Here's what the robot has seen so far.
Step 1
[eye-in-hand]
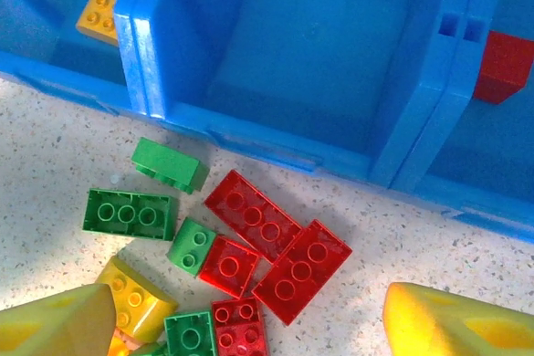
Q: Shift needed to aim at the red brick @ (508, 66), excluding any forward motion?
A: right by 166 mm; up by 32 mm
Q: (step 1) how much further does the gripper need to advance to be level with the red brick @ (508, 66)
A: 163 mm
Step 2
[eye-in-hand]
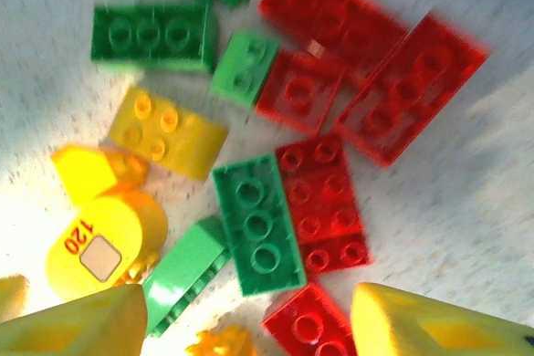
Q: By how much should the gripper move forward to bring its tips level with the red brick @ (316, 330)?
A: 47 mm
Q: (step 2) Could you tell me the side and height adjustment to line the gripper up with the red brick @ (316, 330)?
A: right by 32 mm; down by 68 mm
